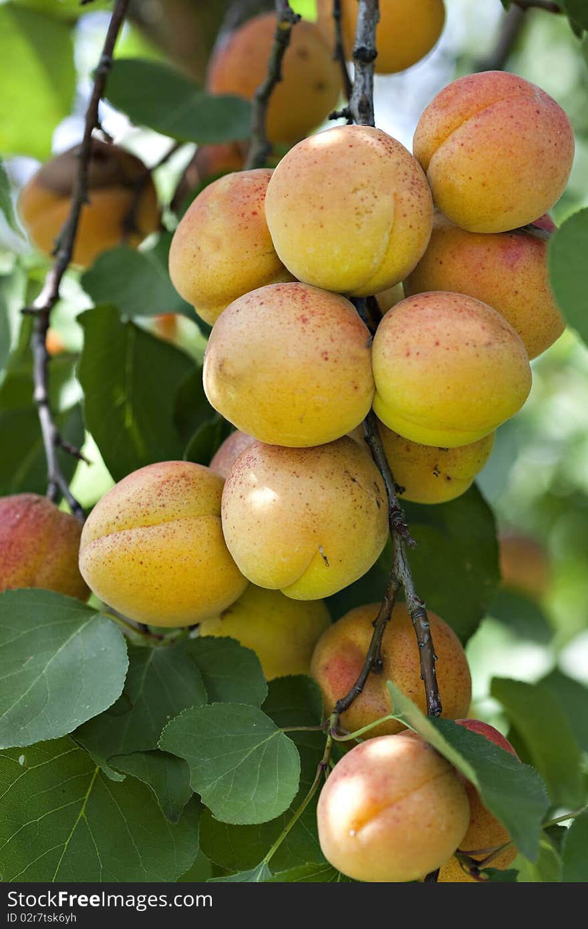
Q1. Before I do anything, I need to know how wide the red-blushed apricot at x=304, y=516 is. (Unit: mm) Digits only.
A1. 45

Q2. the yellow apricot at x=349, y=211, width
(Unit: mm) Digits only.
A2. 46

Q3. I want to know how far the red-blushed apricot at x=304, y=516 is from the camera. (Unit: mm) Digits only.
A3. 406

Q4. Can you tell how far the yellow apricot at x=349, y=211 is from the camera in mm? Digits only.
A4. 403

Q5. Estimate, in the real 3D scene, the distance from the red-blushed apricot at x=304, y=516 to the yellow apricot at x=349, y=211. (Unit: mm) Digits only.
A5. 85

